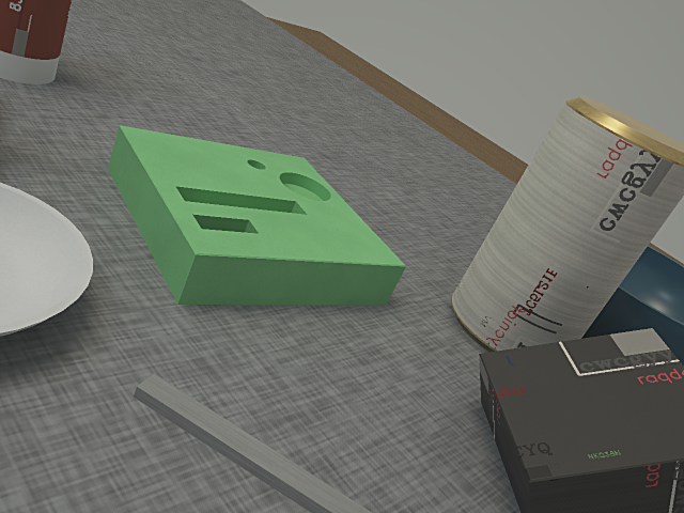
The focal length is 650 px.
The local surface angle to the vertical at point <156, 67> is 90°.
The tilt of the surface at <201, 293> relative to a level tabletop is 90°.
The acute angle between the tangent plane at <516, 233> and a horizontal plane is 90°.
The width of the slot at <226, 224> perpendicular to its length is 1 centimeter.
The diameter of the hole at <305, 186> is 3 centimeters.
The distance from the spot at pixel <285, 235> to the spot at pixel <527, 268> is 11 centimeters.
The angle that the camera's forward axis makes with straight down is 65°.
